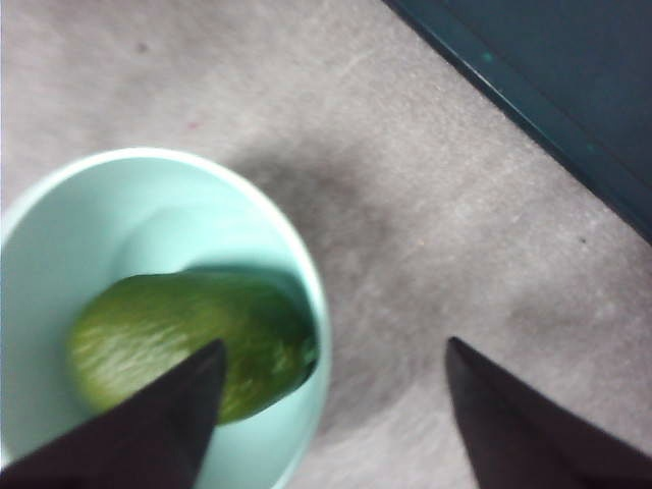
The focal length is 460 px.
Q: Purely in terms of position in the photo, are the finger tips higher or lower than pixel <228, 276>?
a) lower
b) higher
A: a
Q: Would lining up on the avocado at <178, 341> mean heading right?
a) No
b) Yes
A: a
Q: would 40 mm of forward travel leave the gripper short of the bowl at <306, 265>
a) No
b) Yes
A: a
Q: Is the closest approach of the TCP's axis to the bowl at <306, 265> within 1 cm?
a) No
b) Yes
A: a
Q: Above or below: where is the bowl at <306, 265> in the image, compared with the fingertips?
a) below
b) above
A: b
